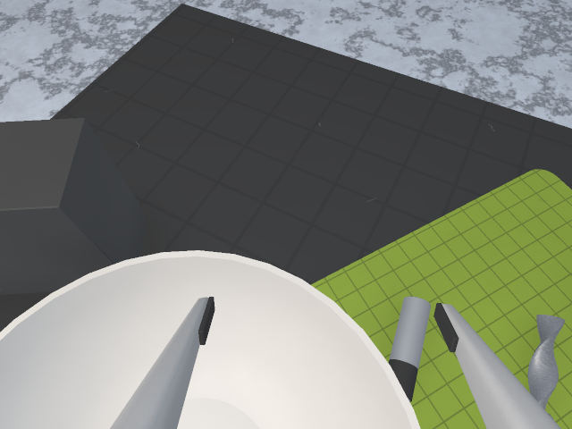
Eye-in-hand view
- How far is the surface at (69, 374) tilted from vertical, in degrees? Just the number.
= 38
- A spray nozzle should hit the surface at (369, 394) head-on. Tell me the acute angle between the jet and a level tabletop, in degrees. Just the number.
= 28
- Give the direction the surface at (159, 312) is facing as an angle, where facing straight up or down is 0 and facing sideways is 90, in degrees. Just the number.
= 52
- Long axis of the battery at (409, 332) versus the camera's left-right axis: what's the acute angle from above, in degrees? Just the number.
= 69
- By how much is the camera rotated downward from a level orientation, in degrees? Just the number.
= 59
